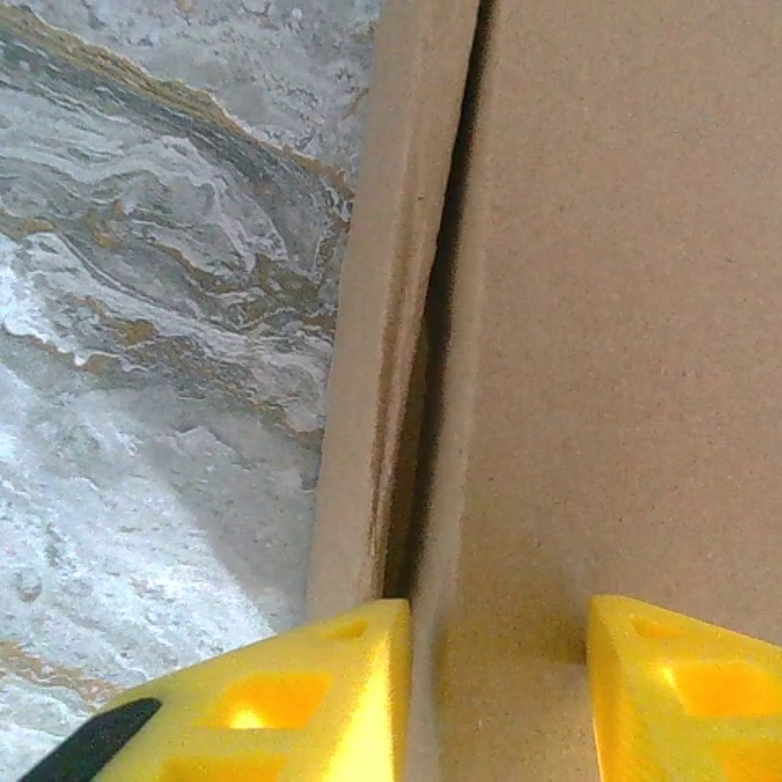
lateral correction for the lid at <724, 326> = Right
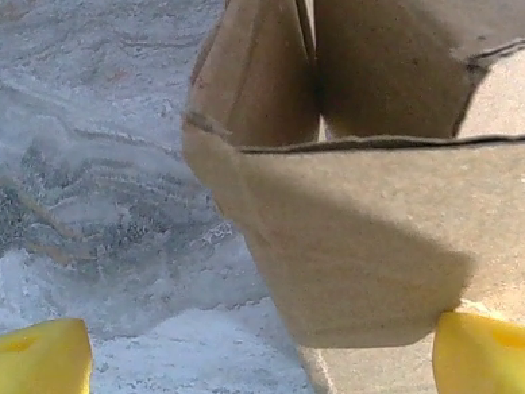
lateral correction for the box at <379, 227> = Right
